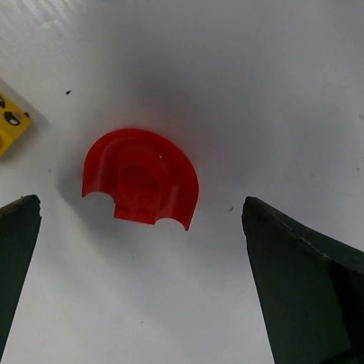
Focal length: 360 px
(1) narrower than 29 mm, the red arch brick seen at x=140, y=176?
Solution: no
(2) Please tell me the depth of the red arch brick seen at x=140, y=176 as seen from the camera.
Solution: 141 mm
